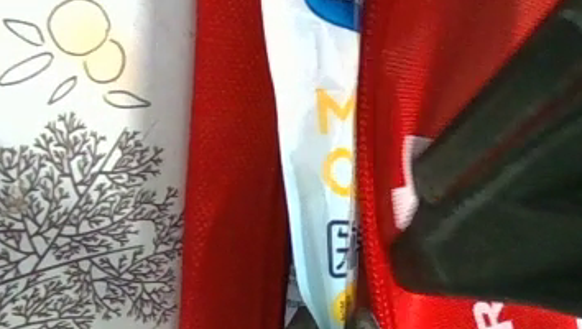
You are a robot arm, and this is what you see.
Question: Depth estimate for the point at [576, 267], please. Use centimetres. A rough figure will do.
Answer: 13 cm.

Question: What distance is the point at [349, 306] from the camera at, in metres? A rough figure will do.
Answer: 0.13 m.

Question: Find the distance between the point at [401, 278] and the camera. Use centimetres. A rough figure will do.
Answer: 15 cm.

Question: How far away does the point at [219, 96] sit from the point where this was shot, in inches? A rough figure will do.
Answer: 6 in.

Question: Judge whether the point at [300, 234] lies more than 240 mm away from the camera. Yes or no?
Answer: No.

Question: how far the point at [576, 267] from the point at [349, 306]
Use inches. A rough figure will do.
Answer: 2 in.

